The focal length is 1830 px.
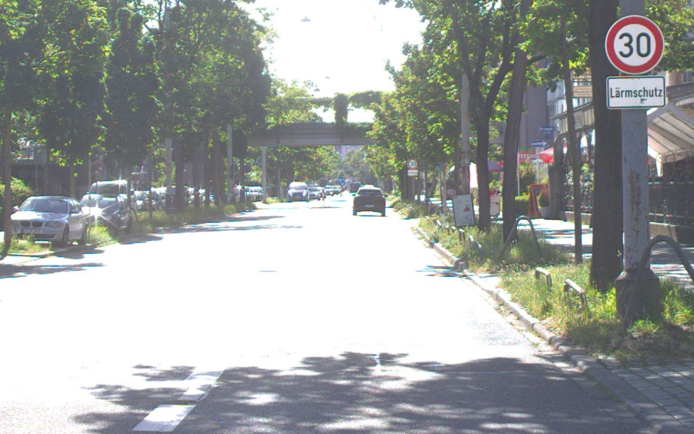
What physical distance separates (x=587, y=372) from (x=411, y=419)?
3.62 m

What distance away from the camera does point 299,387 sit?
46.8 feet

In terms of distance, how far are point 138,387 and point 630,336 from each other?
16.6 ft

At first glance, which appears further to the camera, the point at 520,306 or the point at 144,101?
the point at 144,101

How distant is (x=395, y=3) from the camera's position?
4585 centimetres

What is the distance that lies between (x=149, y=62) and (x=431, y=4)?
23.4m

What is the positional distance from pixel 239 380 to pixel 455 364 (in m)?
2.05

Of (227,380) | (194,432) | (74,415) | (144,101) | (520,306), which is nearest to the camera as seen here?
(194,432)

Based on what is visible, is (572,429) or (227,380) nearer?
(572,429)

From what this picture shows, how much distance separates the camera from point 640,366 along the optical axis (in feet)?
50.4

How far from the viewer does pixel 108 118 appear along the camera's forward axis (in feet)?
188

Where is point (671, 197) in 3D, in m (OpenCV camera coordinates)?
(7.78, -0.47, 43.86)

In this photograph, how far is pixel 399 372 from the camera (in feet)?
50.2

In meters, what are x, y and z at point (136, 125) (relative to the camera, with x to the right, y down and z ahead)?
(-7.95, -3.43, 69.45)

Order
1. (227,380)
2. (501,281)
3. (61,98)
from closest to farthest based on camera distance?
(227,380)
(501,281)
(61,98)

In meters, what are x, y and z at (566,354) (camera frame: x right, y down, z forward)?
(2.07, 1.28, 17.18)

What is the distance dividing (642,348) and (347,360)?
8.77ft

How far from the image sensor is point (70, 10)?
47690mm

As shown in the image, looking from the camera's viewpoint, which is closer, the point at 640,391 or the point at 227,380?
the point at 640,391

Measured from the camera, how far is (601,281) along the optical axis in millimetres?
22807

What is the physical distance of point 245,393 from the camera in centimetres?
1403

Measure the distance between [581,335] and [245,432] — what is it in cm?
684

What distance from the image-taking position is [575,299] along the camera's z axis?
70.8 feet
